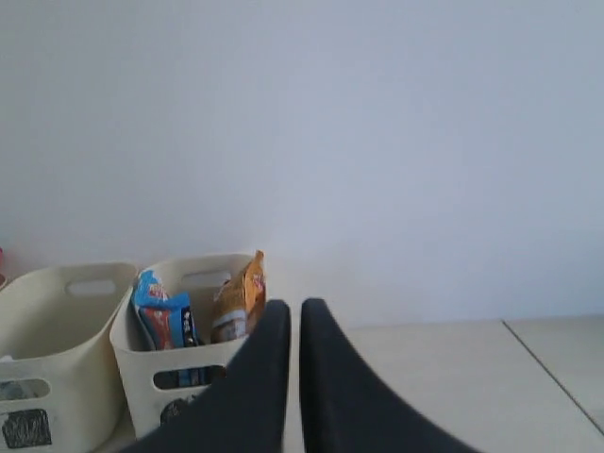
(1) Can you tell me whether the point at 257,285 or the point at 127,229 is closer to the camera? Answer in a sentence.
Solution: Between the point at 257,285 and the point at 127,229, the one closer to the camera is the point at 257,285.
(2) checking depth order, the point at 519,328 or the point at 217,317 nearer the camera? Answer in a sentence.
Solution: Out of the point at 519,328 and the point at 217,317, closest to the camera is the point at 217,317.
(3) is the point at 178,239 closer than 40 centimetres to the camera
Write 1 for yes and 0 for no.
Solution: 0
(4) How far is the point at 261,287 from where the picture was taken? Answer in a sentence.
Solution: The z-distance from the camera to the point at 261,287 is 60.4 centimetres.
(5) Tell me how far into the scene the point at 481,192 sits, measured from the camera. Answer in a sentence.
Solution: Seen from the camera, the point at 481,192 lies at a depth of 69.9 centimetres.
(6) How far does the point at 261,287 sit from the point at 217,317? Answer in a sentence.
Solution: The point at 217,317 and the point at 261,287 are 7.2 centimetres apart.
